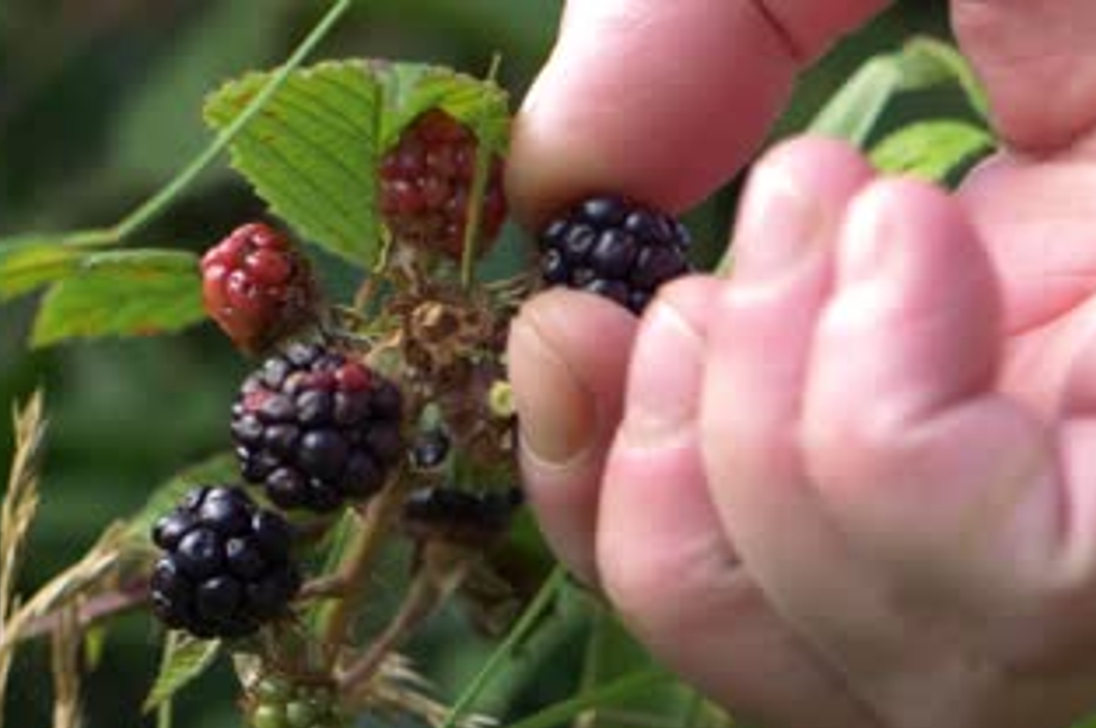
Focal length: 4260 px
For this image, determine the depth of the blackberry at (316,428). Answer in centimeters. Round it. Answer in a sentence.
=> It's 43 centimeters away.
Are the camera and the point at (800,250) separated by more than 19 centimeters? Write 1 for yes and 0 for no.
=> 1
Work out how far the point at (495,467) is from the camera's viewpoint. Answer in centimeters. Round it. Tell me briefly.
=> Roughly 44 centimeters.
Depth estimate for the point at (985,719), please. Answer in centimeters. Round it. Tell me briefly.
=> Approximately 40 centimeters.
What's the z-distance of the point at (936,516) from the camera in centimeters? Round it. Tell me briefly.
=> Roughly 38 centimeters.
